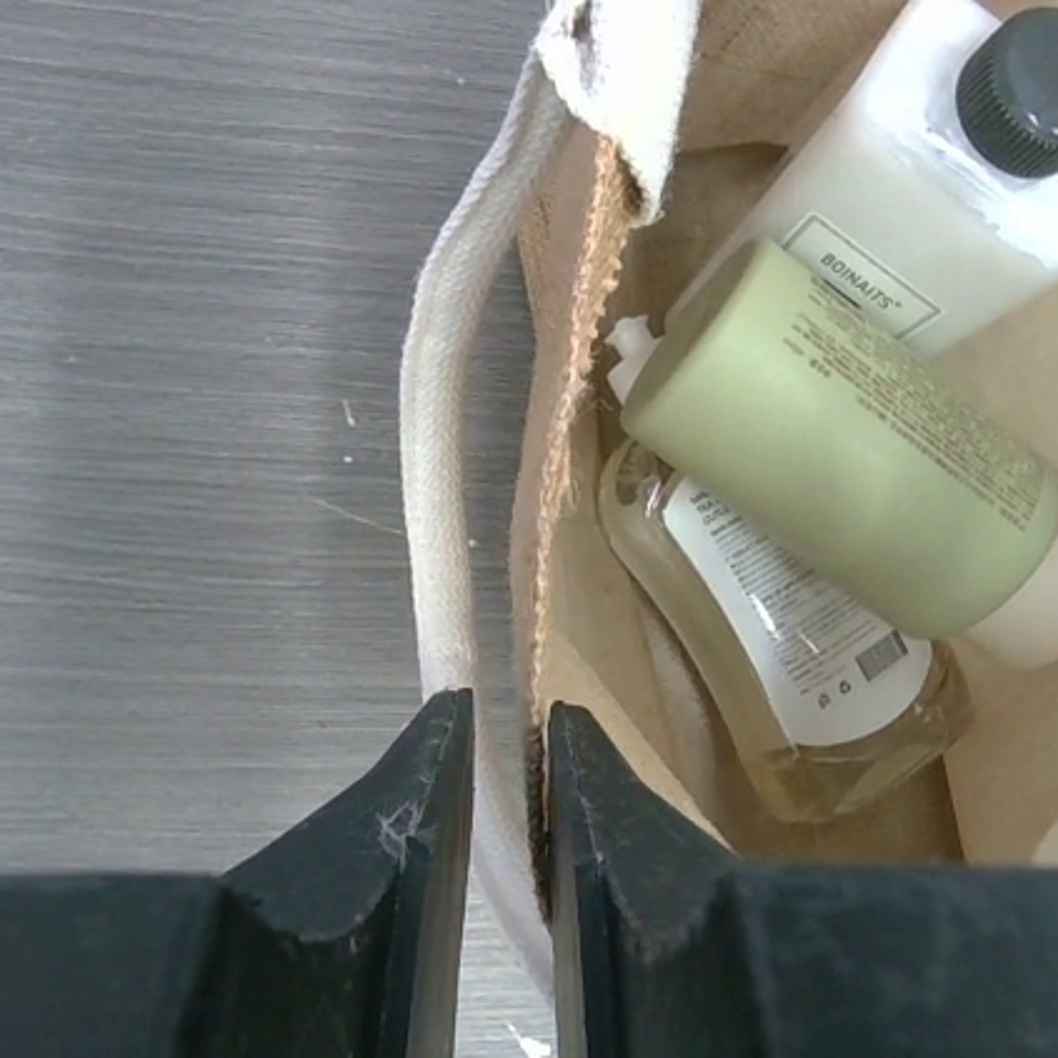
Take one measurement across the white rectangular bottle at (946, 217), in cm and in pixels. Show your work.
True size ~ 7.2 cm
Edge pixels: (824, 123), (1042, 292)
Size in the image = sqrt((1042 - 824)**2 + (292 - 123)**2) = 276 px
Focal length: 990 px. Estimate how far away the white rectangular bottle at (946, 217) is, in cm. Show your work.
Distance from the camera = focal length * true size / size in the image = 990 * 7.2 / 276 = 25.8 cm
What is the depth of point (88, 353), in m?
0.35
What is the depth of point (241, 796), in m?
0.35
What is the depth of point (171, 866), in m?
0.34
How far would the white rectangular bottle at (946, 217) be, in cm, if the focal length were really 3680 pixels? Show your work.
Distance from the camera = focal length * true size / size in the image = 3680 * 7.2 / 276 = 96.0 cm
